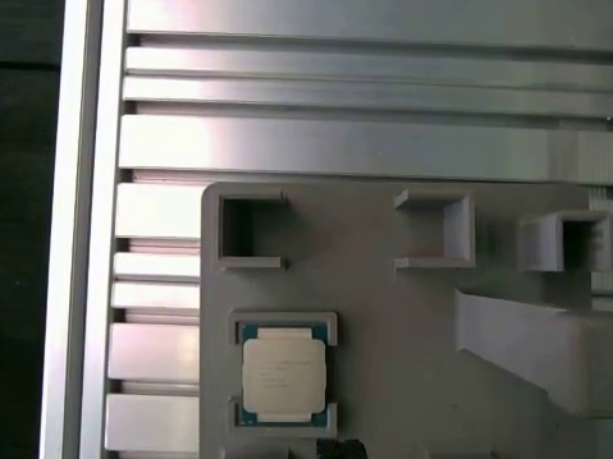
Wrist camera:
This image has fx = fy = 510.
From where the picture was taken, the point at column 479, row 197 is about 28.1 cm away.
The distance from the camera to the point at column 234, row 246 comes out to 26.5 cm.
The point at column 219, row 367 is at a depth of 27.6 cm.
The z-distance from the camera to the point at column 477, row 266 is 27.8 cm.
